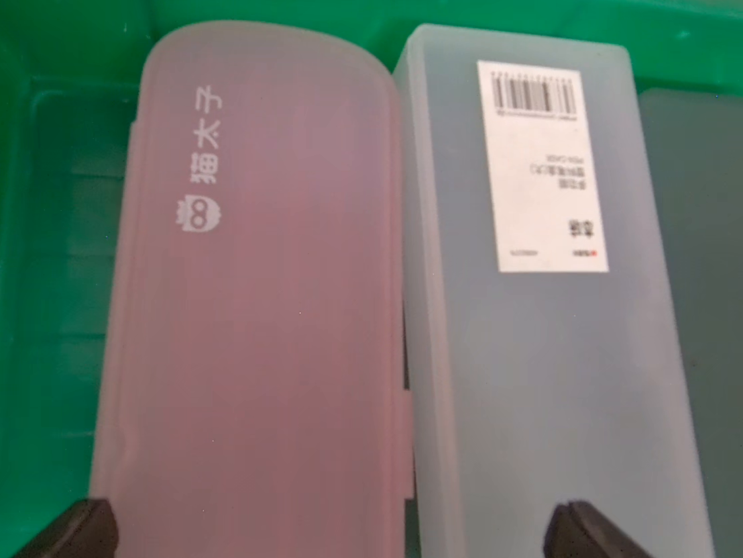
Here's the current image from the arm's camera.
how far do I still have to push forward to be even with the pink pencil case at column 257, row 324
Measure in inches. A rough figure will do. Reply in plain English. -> The gripper's remaining advance to be level with the pink pencil case at column 257, row 324 is 1 inch.
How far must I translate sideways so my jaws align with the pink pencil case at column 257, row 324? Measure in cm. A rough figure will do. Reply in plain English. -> With respect to the gripper tips, the lateral displacement of the pink pencil case at column 257, row 324 is 2 centimeters left.
